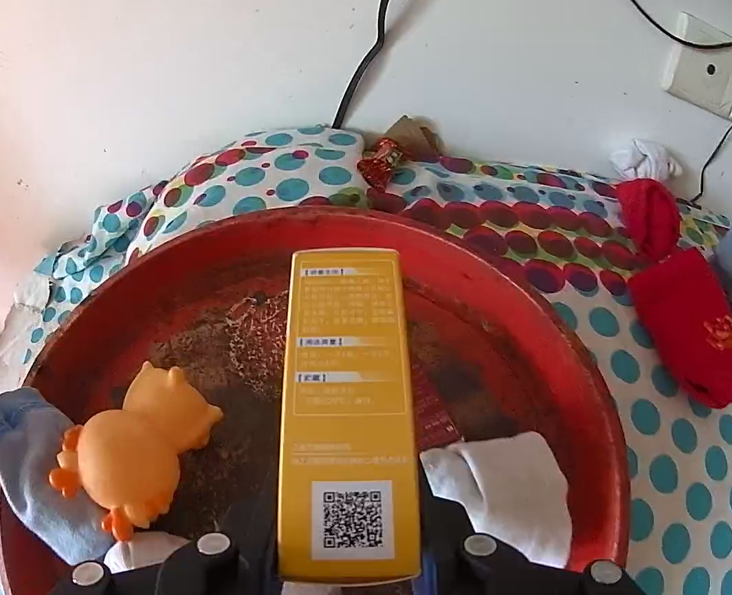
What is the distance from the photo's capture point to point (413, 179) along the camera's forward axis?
0.347 meters

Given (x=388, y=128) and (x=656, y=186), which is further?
(x=388, y=128)

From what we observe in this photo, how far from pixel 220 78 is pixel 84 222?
0.306 m

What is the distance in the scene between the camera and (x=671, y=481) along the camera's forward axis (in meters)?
0.185

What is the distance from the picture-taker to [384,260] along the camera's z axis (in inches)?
4.50

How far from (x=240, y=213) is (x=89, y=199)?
0.317 m

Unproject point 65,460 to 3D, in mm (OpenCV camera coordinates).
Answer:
(-131, 67, 139)

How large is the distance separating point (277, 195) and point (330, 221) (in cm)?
6.2

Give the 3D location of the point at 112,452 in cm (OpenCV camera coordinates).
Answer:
(-10.7, 6.2, 14.5)

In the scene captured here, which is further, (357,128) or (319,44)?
(357,128)

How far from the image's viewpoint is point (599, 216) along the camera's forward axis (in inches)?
13.10

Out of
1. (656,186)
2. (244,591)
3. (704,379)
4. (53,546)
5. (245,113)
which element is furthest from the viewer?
(245,113)

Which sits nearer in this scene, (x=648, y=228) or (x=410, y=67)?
(x=648, y=228)

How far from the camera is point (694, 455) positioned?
19.4 cm

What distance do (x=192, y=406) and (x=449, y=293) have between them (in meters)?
0.166

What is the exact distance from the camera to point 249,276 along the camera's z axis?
277 millimetres

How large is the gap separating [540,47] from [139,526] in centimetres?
41.7

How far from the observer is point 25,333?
1.419ft

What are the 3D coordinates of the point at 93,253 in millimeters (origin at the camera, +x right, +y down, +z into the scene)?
(-327, -63, 435)

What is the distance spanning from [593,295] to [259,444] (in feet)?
0.799

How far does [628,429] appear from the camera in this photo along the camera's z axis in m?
0.209

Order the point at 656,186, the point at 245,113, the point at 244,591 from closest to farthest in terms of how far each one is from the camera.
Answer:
the point at 244,591
the point at 656,186
the point at 245,113

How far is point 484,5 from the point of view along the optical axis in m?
0.269
